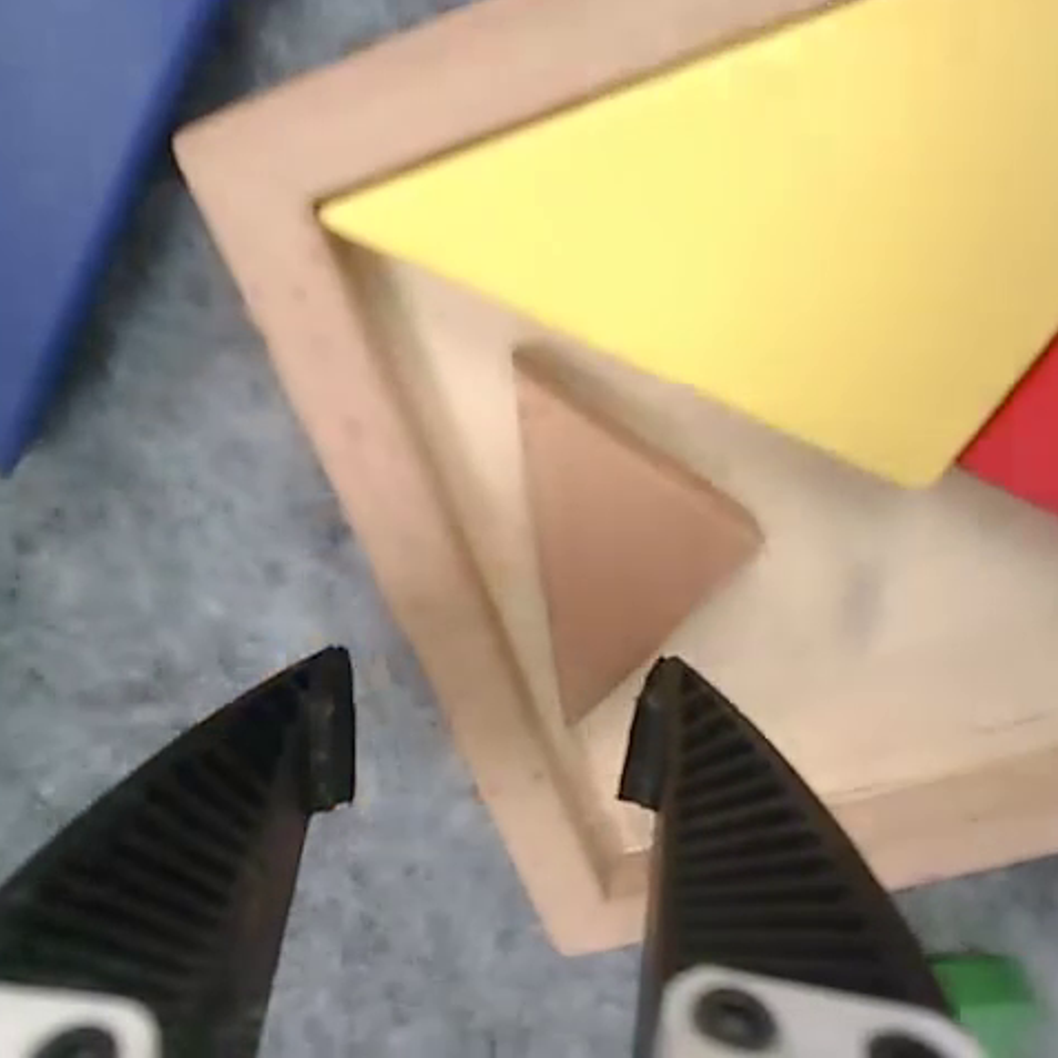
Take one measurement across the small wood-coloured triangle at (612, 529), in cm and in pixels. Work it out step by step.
Physical span: about 2.3 cm
Opposite edges: (539, 540), (743, 510)
Span in pixels = sqrt((743 - 539)^2 + (540 - 510)^2) = 206 px
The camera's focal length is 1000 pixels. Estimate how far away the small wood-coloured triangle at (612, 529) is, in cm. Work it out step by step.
Distance = focal length * physical span / span in pixels = 1000 * 2.3 / 206 = 11.2 cm
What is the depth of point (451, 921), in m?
0.155
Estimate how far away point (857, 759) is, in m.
0.132
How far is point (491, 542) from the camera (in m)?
0.118
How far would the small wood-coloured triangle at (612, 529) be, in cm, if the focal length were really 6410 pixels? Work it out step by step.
Distance = focal length * physical span / span in pixels = 6410 * 2.3 / 206 = 71.6 cm
